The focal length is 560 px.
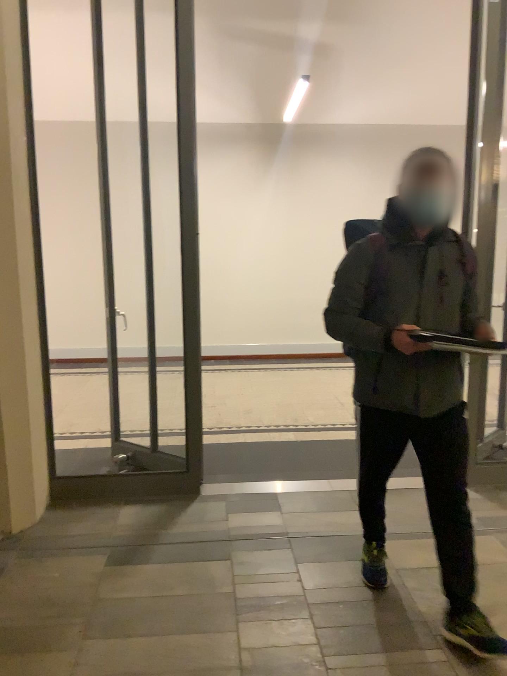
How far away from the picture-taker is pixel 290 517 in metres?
3.10

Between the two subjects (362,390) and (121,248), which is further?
(121,248)

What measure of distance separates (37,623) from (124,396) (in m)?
2.21

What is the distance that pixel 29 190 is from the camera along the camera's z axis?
297 cm

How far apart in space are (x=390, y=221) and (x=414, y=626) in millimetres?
1588

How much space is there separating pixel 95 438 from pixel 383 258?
2.98m

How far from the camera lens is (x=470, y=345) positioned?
2.01m

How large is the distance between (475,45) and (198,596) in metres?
3.28

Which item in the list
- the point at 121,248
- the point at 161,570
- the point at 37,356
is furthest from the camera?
the point at 121,248

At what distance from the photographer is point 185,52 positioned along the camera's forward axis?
122 inches

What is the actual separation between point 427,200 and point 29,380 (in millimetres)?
2191

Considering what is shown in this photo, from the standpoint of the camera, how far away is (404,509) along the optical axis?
10.3 ft

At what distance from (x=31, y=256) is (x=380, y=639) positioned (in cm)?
247

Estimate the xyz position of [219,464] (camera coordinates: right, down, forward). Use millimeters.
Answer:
(-228, 920, 3861)

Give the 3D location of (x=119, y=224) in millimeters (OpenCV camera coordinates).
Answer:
(-1107, -879, 4664)

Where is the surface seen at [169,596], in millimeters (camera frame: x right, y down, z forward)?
(-356, 1136, 2402)

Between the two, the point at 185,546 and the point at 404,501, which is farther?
the point at 404,501

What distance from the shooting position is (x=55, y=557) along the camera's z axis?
2709 millimetres

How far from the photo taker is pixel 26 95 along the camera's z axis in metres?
2.88

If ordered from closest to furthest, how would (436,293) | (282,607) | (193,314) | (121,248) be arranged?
(436,293)
(282,607)
(193,314)
(121,248)

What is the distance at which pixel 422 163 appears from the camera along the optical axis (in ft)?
6.78

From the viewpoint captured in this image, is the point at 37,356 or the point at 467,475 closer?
the point at 37,356

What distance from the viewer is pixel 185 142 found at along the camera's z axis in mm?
3248
